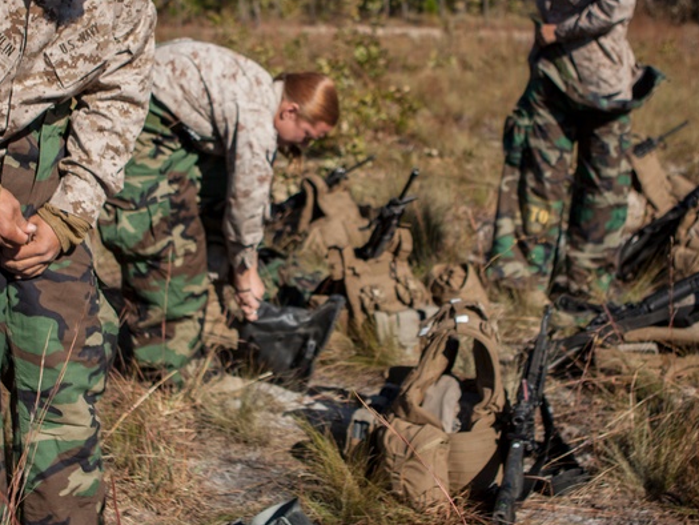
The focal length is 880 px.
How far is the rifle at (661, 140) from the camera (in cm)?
583.2
